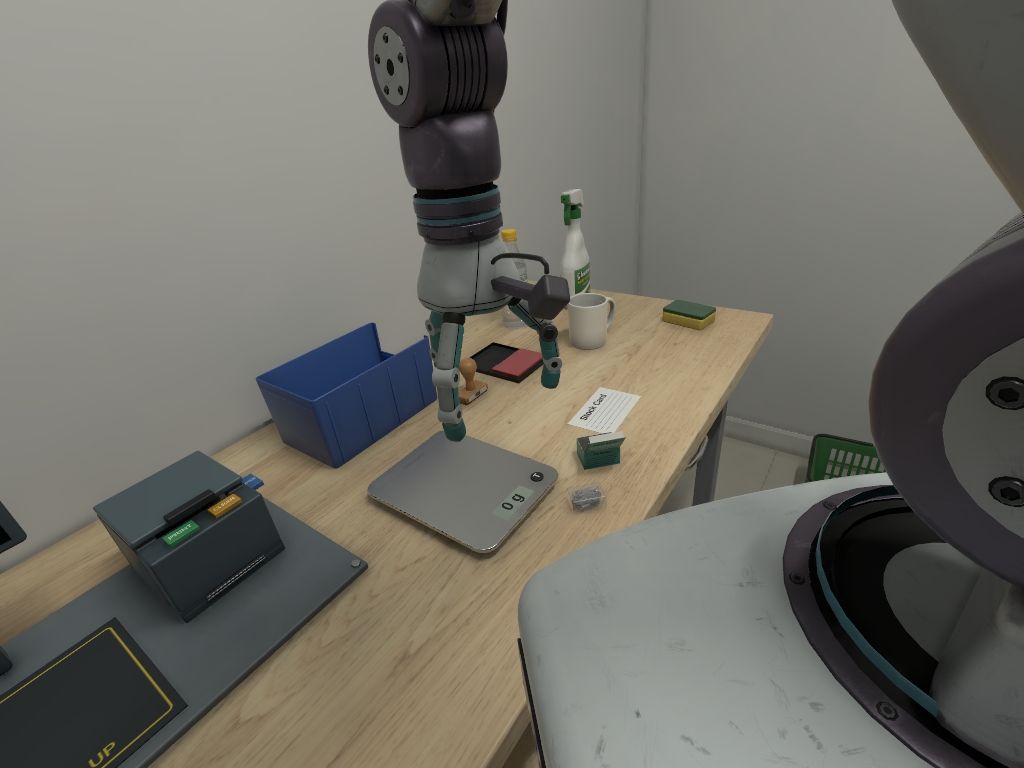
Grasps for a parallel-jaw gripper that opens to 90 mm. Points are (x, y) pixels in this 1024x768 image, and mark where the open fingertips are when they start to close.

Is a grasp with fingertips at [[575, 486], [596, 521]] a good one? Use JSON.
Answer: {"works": true}

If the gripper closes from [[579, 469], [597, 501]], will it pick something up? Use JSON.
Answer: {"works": false, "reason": "finger_hits_object"}

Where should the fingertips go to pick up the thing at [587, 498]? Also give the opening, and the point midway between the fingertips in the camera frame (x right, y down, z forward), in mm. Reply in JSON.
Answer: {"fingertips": [[559, 506], [614, 497]], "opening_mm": 72, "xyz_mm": [96, 151, 653]}

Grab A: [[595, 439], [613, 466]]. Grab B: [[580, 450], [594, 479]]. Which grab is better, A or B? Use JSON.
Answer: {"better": "A", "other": "slips"}

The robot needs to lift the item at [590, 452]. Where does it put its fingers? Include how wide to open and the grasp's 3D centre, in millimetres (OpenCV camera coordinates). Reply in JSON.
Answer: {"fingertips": [[575, 458], [632, 445]], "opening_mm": 81, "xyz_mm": [126, 92, 690]}

